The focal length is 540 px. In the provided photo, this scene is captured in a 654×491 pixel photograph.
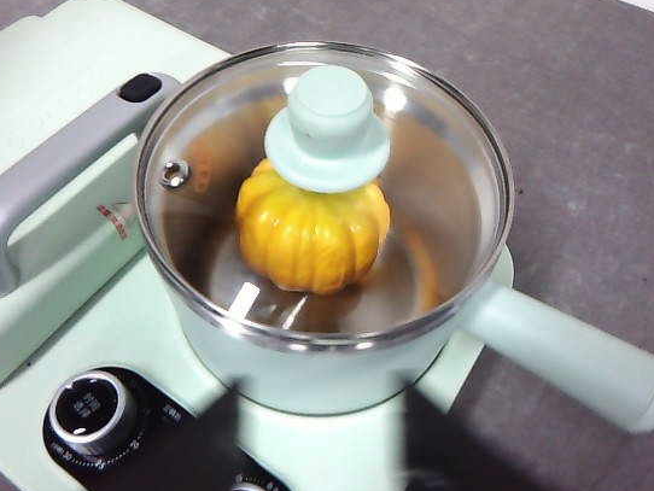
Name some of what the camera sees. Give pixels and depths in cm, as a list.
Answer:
- lid (436, 203): 26.7 cm
- pumpkin (309, 243): 26.4 cm
- steamer (321, 378): 21.8 cm

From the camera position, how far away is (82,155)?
0.255 meters

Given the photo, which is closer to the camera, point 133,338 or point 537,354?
point 537,354

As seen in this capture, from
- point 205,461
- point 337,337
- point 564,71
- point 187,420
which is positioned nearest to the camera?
point 205,461

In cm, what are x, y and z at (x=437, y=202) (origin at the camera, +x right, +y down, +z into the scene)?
(5.4, -2.1, 26.6)

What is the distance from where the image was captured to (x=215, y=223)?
27.1 centimetres

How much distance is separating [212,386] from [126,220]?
0.323ft

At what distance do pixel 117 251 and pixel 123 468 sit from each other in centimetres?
11.0

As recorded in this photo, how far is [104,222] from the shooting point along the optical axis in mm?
280

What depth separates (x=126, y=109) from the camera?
0.270 metres

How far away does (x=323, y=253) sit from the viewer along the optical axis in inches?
10.44

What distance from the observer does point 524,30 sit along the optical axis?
1.738 ft

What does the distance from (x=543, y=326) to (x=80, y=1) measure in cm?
36.1

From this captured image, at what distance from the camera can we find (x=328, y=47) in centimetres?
26.3

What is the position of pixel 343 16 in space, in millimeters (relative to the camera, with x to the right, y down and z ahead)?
(15, -219, 528)

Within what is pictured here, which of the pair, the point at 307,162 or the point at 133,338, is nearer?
the point at 307,162

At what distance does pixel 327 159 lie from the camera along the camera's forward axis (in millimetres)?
202

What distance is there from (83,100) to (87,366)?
15.8 centimetres
